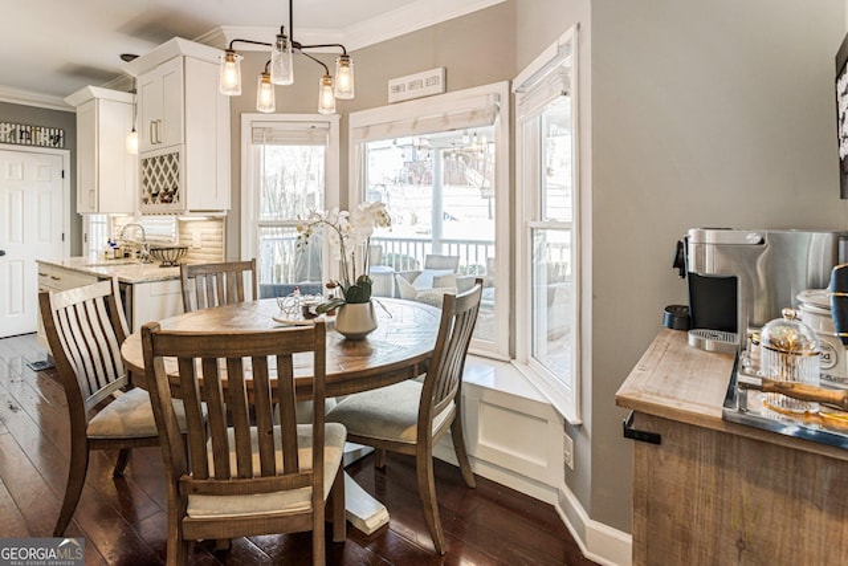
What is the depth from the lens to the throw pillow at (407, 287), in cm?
347.5
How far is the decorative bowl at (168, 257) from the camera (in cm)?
423.0
